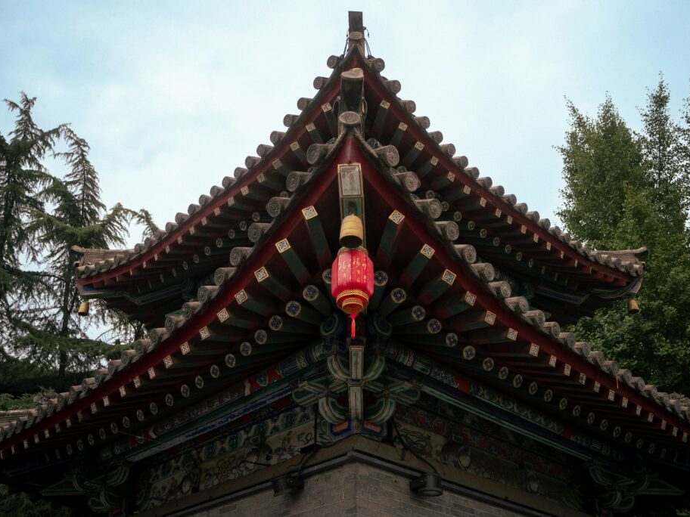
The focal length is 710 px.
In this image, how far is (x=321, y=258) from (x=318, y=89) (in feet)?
7.93

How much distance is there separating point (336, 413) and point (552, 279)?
4.17 metres

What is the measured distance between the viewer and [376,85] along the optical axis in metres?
6.82

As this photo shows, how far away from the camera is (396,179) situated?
14.8 feet

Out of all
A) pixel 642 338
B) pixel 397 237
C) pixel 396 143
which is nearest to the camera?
pixel 397 237

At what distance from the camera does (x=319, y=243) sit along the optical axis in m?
4.83

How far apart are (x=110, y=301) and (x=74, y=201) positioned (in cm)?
1484

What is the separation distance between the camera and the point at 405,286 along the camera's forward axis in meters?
5.11

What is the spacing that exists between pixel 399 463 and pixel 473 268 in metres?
1.66

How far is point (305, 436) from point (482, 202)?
3212 millimetres

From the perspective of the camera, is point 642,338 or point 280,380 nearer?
point 280,380

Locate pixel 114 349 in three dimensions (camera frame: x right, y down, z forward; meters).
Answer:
(-6.23, 2.47, 19.35)

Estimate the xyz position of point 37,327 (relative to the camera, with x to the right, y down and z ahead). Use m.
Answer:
(-9.05, 2.04, 21.09)

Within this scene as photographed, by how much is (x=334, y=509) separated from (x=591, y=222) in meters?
18.0

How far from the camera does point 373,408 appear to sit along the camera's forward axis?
17.9 feet

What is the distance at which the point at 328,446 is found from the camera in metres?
5.46

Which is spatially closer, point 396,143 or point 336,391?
point 336,391

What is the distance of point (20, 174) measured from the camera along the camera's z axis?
71.3ft

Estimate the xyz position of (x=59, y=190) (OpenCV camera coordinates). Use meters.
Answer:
(-8.85, -2.12, 22.21)

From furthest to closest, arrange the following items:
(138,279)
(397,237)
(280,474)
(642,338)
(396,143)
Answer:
(642,338), (138,279), (396,143), (280,474), (397,237)

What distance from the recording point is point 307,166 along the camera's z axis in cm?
722

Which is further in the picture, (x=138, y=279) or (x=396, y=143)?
(x=138, y=279)

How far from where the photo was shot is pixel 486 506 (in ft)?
19.9
